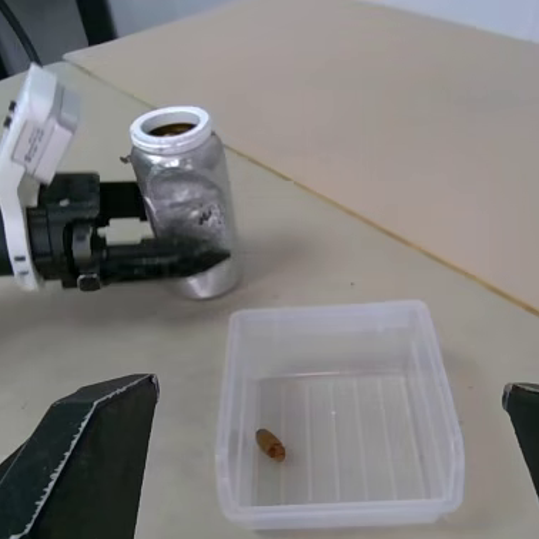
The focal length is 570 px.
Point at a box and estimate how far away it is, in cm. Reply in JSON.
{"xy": [345, 382], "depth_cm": 30.5}
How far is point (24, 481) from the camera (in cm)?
6.4
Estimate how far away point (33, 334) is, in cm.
34.7
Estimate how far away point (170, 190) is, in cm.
31.6
